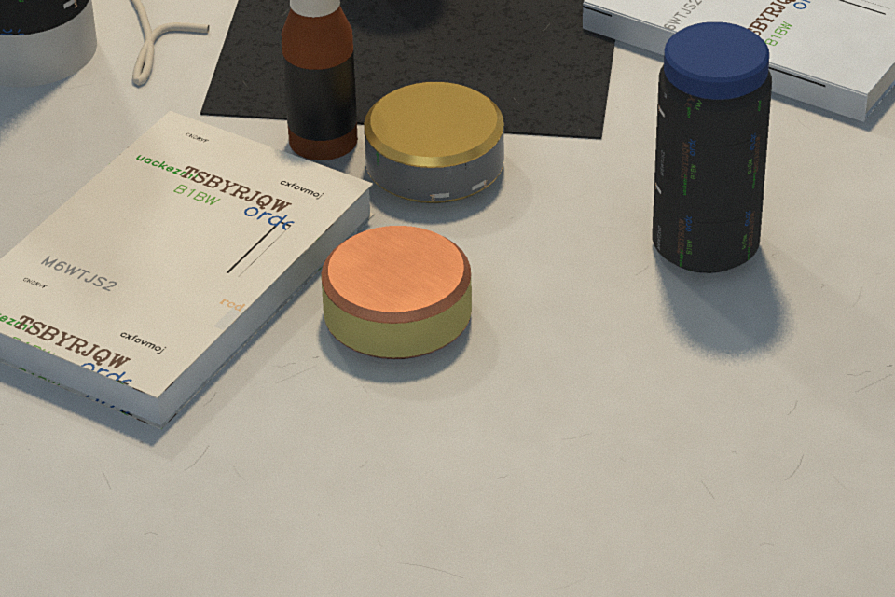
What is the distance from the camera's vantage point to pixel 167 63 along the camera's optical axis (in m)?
1.696

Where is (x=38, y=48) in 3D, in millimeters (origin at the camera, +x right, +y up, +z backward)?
(-260, 159, -1662)

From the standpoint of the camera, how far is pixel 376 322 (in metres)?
1.449

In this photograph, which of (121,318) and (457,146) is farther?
(457,146)

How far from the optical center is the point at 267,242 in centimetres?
151.4

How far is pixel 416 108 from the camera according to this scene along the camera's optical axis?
5.218 ft

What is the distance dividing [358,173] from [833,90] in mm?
302

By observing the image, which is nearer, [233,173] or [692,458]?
[692,458]

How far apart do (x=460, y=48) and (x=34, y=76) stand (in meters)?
0.275

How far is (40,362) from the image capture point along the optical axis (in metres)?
1.457

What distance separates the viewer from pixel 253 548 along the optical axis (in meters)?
1.358

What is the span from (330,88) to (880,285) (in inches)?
13.74

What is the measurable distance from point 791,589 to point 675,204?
264 millimetres

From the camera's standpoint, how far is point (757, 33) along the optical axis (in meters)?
1.671

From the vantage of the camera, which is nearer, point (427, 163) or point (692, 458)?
point (692, 458)

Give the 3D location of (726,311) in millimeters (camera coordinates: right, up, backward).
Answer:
(160, -7, -1497)

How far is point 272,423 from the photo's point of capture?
4.695ft
